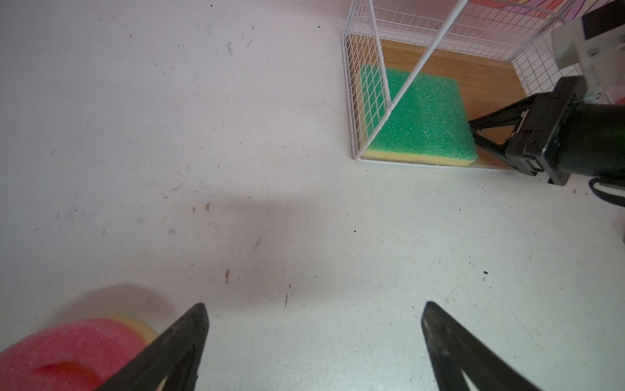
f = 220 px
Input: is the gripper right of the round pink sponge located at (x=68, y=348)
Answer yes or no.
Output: Yes
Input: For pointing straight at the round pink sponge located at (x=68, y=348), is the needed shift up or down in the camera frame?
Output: down
